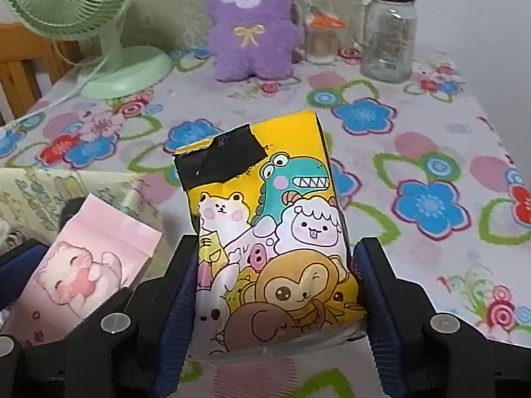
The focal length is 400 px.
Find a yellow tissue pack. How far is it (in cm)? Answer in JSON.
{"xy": [270, 222], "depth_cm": 10.8}
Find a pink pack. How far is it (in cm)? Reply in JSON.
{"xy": [77, 273], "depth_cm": 12.6}
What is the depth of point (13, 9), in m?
0.463
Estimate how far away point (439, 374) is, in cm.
6.6
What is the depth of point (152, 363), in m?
0.070
